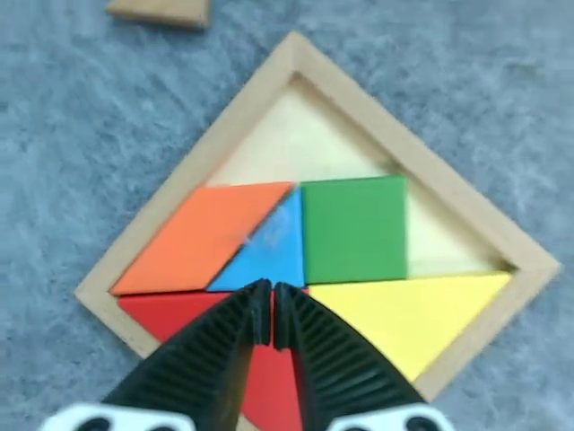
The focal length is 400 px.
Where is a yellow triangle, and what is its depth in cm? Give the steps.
Position in the image: (411, 319)
Opposite edges: (409, 279), (416, 377)
Span in the image = sqrt((416 - 409)**2 + (377 - 279)**2) = 98 px
Actual span ~ 3.4 cm
Distance = focal length * actual span / span in the image = 400 * 3.4 / 98 = 13.9 cm
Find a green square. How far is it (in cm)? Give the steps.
Position in the image: (353, 217)
Opposite edges: (353, 178), (357, 281)
Span in the image = sqrt((357 - 353)**2 + (281 - 178)**2) = 103 px
Actual span ~ 3.5 cm
Distance = focal length * actual span / span in the image = 400 * 3.5 / 103 = 13.6 cm
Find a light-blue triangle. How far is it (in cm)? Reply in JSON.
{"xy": [272, 255], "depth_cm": 13.9}
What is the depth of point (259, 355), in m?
0.141
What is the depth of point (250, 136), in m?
0.144
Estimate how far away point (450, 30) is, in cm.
14.1
